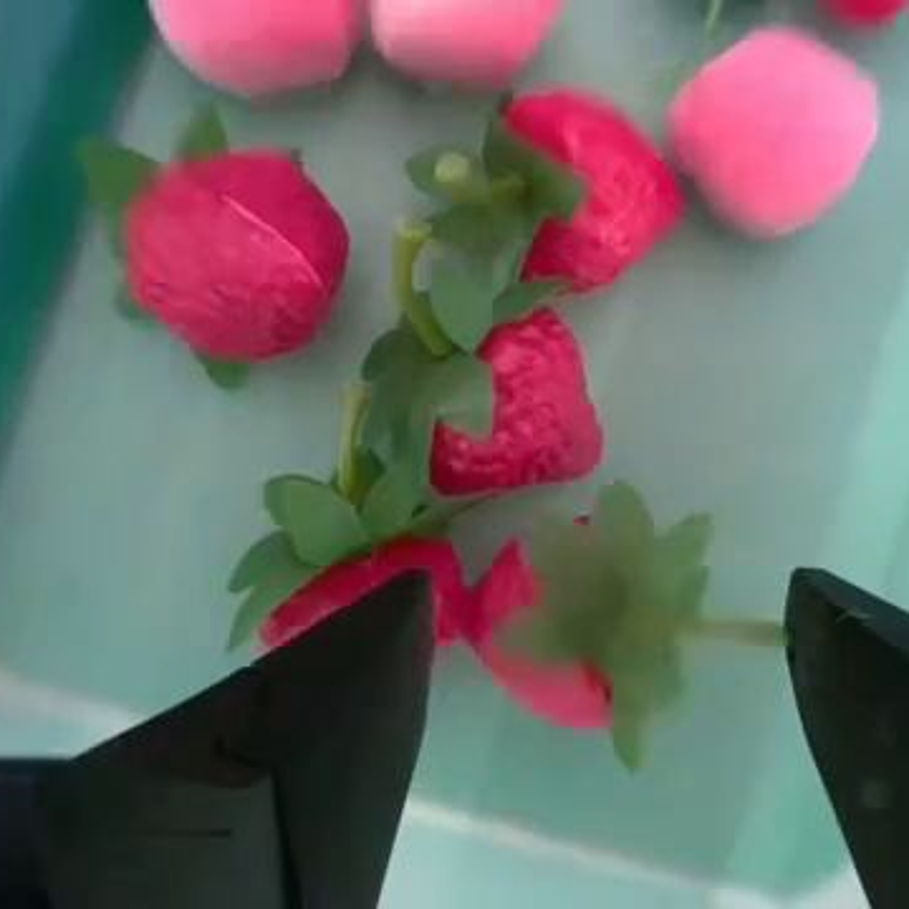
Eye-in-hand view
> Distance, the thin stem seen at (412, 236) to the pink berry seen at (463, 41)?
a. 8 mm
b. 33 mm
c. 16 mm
b.
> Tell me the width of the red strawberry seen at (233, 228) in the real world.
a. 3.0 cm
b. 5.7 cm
a.
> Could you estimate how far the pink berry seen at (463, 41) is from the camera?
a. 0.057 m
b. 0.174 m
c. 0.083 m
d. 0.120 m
d.
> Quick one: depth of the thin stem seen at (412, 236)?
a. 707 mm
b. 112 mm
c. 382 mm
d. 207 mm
b.
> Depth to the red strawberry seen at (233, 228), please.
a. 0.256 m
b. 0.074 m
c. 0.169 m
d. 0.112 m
d.
